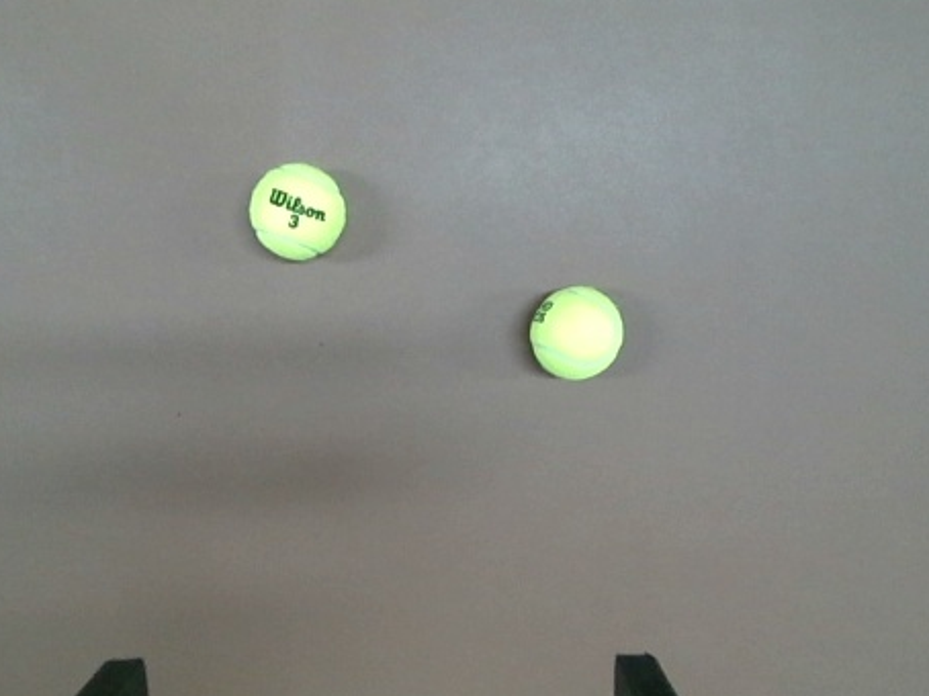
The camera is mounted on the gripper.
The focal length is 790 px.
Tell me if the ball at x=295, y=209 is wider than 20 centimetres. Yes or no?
no
